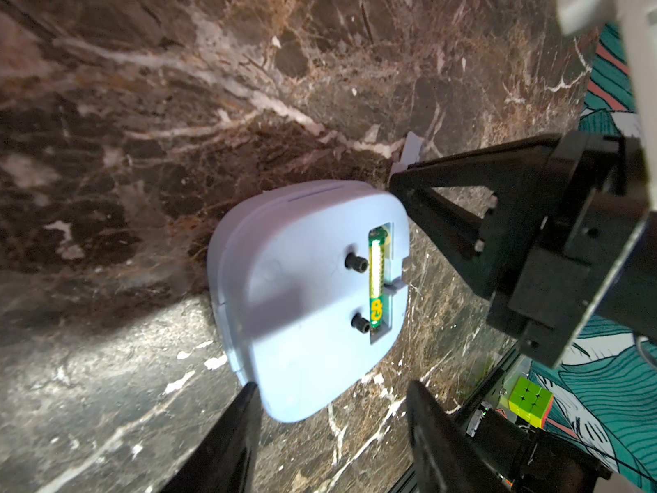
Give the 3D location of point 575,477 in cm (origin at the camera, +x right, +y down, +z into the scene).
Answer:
(27.1, 23.7, 30.6)

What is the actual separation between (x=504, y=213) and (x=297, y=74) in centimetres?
10.8

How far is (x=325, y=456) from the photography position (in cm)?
21.0

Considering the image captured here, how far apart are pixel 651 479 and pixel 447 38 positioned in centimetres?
81.6

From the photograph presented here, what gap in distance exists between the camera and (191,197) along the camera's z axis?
0.108 metres

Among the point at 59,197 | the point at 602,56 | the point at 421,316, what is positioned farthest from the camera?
the point at 602,56

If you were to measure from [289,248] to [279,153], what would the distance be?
5.1 cm

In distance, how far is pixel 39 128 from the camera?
0.257 feet

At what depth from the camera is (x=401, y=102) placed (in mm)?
165

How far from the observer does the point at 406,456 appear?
311 mm

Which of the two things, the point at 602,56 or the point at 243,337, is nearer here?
the point at 243,337

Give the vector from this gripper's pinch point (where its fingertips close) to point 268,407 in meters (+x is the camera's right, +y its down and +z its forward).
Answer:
(-0.024, 0.010, 0.011)

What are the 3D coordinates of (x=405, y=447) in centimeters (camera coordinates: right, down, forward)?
(8.2, 20.2, 30.1)

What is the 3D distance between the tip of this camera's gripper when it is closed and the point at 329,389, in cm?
3.4

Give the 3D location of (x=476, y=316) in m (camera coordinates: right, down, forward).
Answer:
(0.182, 0.081, 0.341)

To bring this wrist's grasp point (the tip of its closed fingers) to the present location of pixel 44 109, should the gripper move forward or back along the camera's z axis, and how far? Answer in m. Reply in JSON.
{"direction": "back", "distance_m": 0.019}

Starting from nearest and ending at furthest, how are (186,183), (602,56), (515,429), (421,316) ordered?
(186,183) → (421,316) → (515,429) → (602,56)

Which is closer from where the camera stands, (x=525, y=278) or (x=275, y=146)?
(x=525, y=278)

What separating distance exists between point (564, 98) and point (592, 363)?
493 mm

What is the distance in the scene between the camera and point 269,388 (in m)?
0.105

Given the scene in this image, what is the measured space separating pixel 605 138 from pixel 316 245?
5.52 inches

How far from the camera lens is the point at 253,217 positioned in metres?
0.101

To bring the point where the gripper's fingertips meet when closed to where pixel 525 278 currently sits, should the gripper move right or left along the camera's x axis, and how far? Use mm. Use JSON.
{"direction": "right", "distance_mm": 72}

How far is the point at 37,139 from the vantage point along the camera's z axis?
0.258ft

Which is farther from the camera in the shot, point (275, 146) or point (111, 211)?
point (275, 146)

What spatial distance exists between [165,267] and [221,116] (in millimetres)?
59

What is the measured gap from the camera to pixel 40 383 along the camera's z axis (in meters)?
0.094
